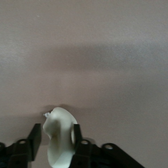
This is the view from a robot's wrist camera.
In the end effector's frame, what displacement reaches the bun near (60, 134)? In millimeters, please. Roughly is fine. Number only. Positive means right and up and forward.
5, 11, -18
